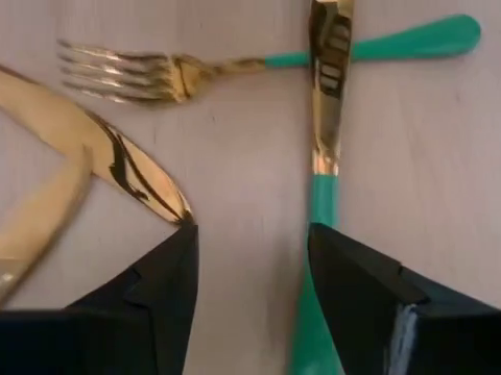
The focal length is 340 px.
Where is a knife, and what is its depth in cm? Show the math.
Position in the image: (67, 125)
Edge pixels: (29, 129), (53, 91)
Apparent span = sqrt((53 - 29)^2 + (129 - 91)^2) = 45 px
Physical span: about 1.8 cm
Distance from the camera = focal length * physical span / apparent span = 340 * 1.8 / 45 = 13.6 cm
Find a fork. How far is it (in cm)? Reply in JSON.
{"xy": [150, 79], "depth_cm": 14.4}
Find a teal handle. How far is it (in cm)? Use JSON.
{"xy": [445, 38], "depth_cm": 15.0}
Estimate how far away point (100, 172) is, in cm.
13.4
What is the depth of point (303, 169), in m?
0.140
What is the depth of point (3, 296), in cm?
12.3
